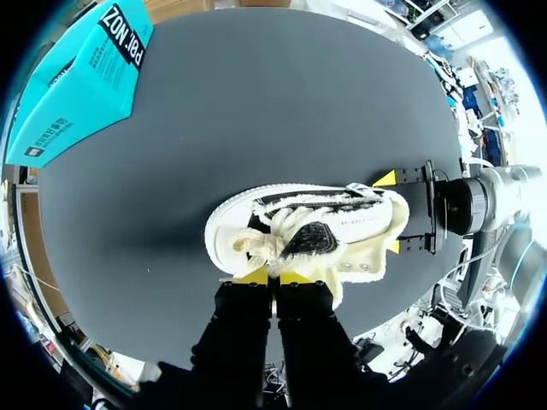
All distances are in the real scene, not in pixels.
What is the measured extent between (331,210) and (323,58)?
25.6 cm

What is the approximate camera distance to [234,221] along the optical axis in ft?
0.608

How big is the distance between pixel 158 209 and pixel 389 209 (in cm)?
31.0

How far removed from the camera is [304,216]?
0.505ft

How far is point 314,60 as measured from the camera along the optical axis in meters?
0.223

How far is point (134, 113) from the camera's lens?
181 mm

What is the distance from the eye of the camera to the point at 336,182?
23.4 cm

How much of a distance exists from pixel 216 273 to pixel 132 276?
0.140m

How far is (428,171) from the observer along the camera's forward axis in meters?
0.184

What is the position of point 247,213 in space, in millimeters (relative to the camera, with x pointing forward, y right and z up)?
(186, -29, -13)

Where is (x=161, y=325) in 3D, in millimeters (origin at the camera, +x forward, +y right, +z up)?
(195, -184, -201)

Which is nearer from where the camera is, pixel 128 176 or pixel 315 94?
pixel 128 176

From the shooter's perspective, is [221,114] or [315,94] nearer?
[221,114]

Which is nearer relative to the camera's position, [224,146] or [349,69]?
[224,146]

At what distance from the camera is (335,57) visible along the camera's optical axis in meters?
0.230

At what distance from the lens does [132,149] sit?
184mm

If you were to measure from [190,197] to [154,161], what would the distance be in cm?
7.1
